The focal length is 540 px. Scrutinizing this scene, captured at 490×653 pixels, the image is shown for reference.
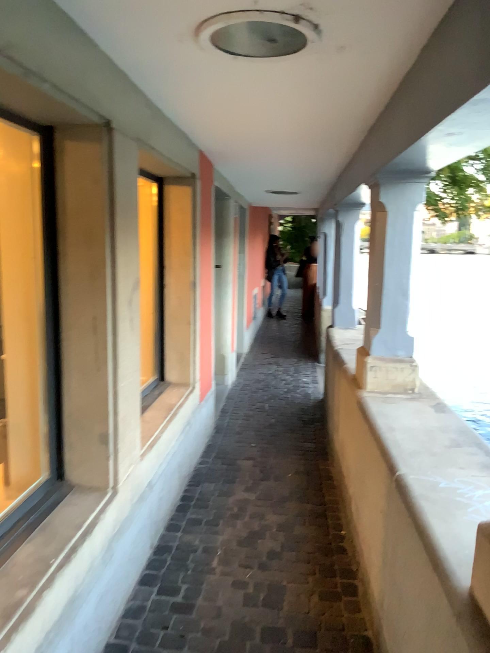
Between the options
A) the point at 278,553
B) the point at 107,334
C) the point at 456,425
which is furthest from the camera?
the point at 278,553

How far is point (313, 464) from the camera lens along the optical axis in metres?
3.66

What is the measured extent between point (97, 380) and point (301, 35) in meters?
1.41

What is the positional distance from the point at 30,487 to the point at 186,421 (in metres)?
1.37

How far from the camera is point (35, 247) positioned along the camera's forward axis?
2070 mm

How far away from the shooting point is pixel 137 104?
86.6 inches

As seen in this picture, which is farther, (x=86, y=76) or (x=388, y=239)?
(x=388, y=239)

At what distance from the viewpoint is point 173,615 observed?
6.93 ft

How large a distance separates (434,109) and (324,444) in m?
2.85

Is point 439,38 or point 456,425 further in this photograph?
point 456,425

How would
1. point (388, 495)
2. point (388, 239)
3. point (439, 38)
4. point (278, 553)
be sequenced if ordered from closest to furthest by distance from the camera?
point (439, 38) → point (388, 495) → point (278, 553) → point (388, 239)

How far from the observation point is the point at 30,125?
1.89m

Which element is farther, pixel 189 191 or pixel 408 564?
pixel 189 191

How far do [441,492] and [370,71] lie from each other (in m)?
1.50

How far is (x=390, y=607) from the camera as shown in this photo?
185 cm

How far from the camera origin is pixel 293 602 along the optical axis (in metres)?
2.22

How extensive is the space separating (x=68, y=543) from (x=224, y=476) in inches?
68.2

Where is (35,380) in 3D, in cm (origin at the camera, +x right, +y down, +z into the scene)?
(-82, 24, 214)

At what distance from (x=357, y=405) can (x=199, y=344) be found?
4.59 feet

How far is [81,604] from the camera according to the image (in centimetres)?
173

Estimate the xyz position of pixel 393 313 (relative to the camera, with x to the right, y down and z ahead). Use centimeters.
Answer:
(79, -3, 286)

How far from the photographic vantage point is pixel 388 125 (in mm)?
2291

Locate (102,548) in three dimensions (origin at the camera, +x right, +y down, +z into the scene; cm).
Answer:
(-50, 81, 191)
